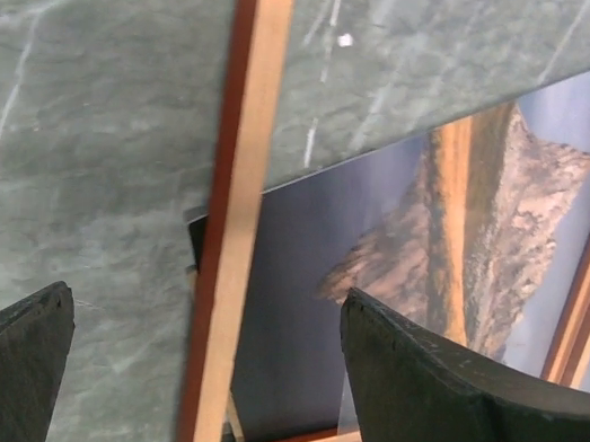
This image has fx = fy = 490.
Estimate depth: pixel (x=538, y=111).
It's roughly 12.7in from the lens.
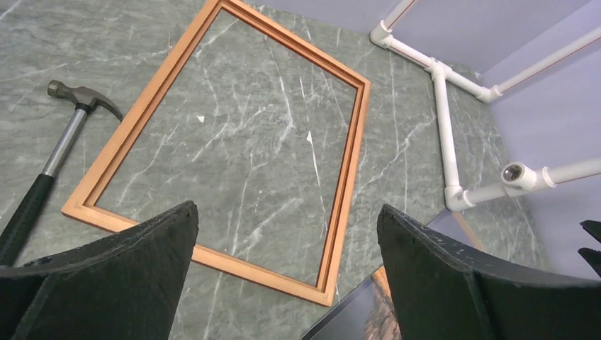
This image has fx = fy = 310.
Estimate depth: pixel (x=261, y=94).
It's roughly 20.0in from the lens.
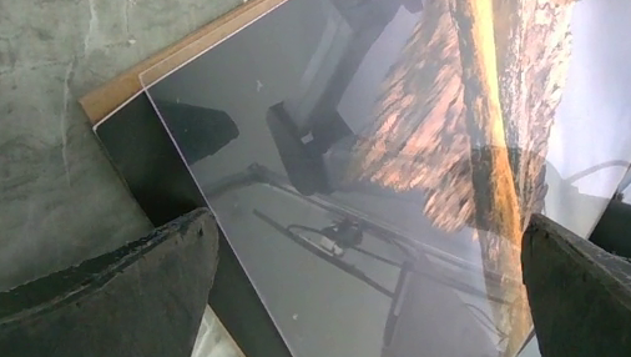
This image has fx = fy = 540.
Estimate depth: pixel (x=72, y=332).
It's roughly 3.5in from the lens.
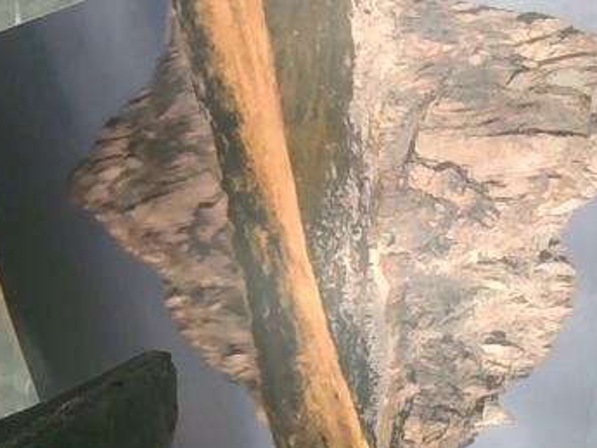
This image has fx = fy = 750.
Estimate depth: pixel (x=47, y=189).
It's roughly 13.1in from the lens.
